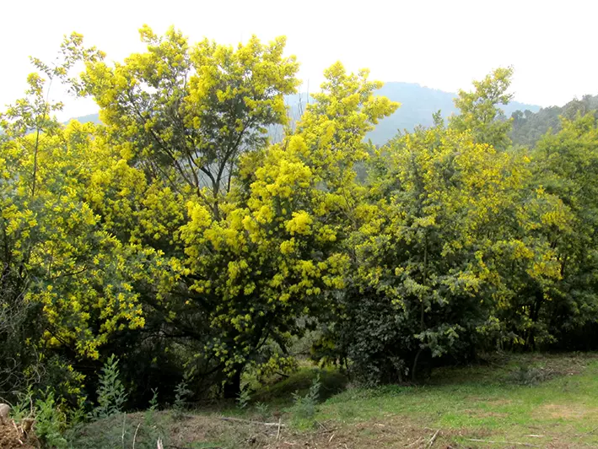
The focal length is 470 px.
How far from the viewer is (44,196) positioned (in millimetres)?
7556

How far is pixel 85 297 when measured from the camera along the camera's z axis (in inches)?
328

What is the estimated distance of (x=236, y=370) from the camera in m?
11.7

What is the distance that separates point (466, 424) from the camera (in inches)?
268

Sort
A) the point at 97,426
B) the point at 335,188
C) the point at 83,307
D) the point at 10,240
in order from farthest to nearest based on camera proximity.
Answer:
1. the point at 335,188
2. the point at 83,307
3. the point at 10,240
4. the point at 97,426

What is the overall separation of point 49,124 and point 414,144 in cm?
770

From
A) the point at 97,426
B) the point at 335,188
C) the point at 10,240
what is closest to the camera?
the point at 97,426

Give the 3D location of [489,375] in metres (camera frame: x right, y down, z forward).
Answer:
(4.53, 3.60, 11.19)

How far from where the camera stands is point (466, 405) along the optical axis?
8.23 meters

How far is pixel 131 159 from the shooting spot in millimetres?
12604

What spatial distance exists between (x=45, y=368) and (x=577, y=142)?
15700mm

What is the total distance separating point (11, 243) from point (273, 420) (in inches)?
195

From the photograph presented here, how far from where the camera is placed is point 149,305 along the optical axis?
11.6m

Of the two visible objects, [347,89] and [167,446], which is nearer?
[167,446]

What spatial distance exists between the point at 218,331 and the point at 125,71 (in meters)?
7.23

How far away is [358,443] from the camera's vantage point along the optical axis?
245 inches

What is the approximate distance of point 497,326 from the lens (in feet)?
31.6

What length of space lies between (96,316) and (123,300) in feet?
5.81

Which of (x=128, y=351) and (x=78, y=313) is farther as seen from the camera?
(x=128, y=351)

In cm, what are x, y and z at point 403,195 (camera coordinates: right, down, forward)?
(227, -63, 1021)

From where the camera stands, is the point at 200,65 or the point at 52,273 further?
the point at 200,65

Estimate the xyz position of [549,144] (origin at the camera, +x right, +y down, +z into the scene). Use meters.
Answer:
(8.26, -2.63, 15.54)

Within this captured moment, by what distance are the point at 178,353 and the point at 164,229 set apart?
4014 mm
